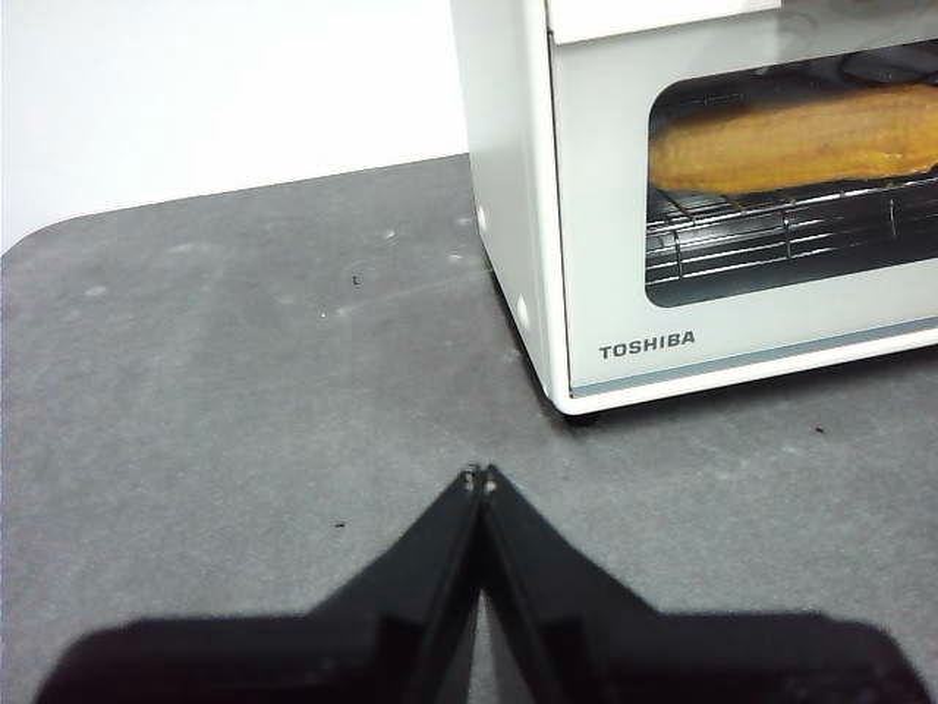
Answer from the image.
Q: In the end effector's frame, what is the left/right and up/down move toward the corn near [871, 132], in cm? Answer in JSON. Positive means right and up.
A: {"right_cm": 14.8, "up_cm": 6.0}
